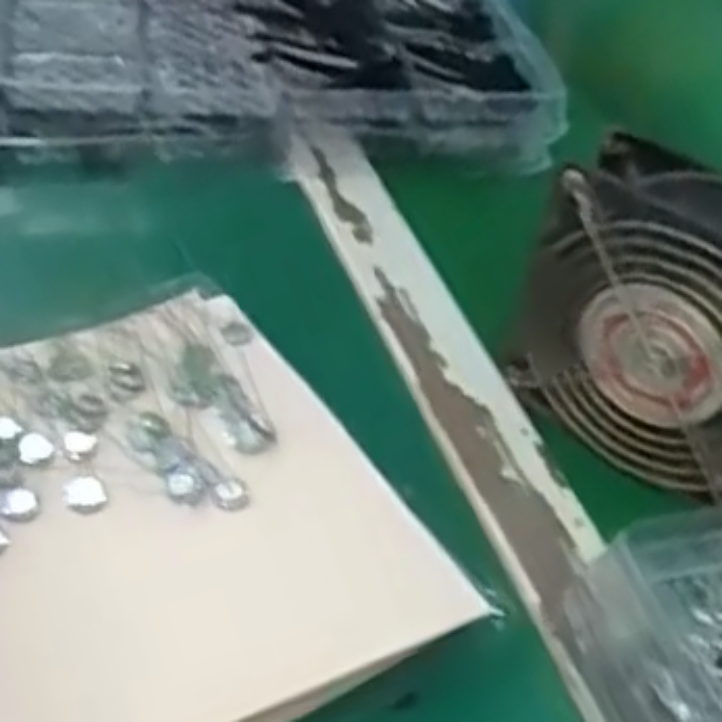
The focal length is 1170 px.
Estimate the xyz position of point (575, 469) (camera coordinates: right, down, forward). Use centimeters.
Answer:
(9.0, 4.6, 50.7)

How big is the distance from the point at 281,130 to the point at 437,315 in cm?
14.6

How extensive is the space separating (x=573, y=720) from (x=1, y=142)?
377mm

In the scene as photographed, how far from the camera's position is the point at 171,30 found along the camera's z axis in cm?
67.6

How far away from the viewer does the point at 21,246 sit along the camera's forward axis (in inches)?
23.88

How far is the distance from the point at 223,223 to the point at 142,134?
0.225ft

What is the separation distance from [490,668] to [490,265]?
0.381m

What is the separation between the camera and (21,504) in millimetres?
398

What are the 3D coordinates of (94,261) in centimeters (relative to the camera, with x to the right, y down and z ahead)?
(-14.5, -5.5, 63.0)

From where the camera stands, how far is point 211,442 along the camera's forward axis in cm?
42.5

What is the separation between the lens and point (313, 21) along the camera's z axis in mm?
666

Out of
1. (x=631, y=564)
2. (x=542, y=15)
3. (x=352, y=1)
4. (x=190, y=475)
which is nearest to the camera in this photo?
(x=631, y=564)

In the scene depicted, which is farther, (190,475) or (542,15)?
(542,15)

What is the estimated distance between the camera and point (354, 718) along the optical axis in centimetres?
37.1

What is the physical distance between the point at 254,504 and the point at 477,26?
1.318ft

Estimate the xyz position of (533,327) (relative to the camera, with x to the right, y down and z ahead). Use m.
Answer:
(0.070, -0.014, 0.492)

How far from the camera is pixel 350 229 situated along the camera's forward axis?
584mm

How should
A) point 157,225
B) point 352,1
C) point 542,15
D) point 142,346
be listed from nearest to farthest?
point 142,346 < point 157,225 < point 352,1 < point 542,15

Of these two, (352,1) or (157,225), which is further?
(352,1)

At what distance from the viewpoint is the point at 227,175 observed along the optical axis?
0.607m

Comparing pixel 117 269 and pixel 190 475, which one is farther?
pixel 117 269

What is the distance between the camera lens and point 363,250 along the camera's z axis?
1.875ft

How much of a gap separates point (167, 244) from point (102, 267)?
3.8cm
